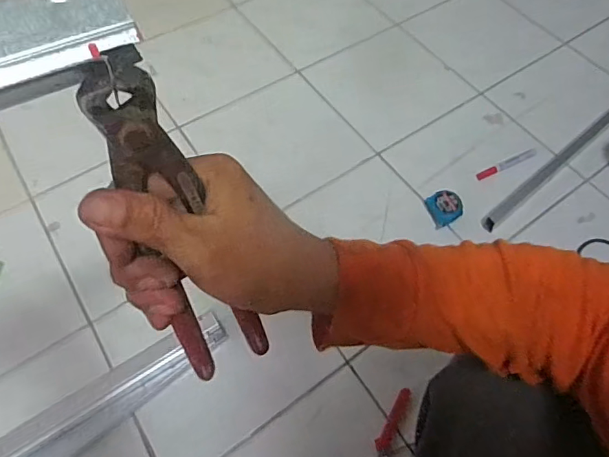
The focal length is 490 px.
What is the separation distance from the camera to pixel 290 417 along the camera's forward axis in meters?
0.739

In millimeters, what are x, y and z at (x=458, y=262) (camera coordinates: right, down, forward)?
(99, 21, 303)

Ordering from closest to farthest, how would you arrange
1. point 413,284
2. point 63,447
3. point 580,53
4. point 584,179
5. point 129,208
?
point 129,208
point 413,284
point 63,447
point 584,179
point 580,53

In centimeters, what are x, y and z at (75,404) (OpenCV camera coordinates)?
(-32.0, 24.6, 75.1)

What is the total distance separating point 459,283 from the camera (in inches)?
11.70

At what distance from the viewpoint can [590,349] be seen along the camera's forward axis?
29.3 cm

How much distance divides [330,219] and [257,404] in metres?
0.349

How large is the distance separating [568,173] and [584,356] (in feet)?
2.409

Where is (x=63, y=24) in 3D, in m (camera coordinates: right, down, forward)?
(-0.098, -0.084, 0.206)

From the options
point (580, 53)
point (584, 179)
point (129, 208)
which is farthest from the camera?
point (580, 53)

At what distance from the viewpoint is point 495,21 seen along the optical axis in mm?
1200

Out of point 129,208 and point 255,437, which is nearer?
point 129,208

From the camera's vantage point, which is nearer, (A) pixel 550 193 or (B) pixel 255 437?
(B) pixel 255 437

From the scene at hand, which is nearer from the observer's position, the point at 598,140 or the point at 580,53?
the point at 598,140

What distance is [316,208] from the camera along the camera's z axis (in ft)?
3.071

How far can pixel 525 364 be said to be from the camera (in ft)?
1.002

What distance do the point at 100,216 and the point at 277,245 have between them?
85mm

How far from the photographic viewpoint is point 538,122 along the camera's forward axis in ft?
3.909

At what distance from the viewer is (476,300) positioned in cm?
29.6

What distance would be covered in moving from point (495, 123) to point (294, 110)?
42.9 centimetres

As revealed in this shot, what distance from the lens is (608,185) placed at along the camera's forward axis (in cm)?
87.6

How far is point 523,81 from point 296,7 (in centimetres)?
61.4

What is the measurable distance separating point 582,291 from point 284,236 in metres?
0.196
